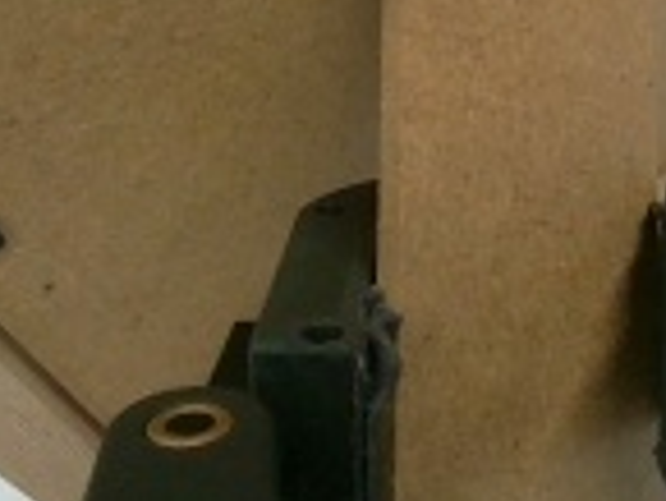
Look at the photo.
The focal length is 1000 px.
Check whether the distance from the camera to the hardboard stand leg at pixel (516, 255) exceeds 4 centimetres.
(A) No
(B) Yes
(B) Yes
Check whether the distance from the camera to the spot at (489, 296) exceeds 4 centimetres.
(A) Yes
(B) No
(A) Yes
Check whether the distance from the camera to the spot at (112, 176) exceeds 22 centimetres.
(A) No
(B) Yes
(A) No
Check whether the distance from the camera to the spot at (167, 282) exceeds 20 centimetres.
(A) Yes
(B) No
(B) No
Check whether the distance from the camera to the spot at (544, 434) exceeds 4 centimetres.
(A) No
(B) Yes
(B) Yes
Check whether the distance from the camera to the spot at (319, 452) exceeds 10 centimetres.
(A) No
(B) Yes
(A) No
